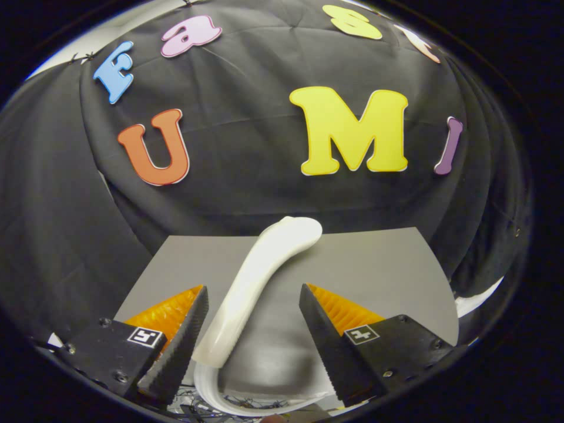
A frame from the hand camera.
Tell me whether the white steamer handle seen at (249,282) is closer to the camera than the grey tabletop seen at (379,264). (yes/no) yes
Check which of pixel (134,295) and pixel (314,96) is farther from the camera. pixel (314,96)
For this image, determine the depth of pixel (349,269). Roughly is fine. 24 centimeters
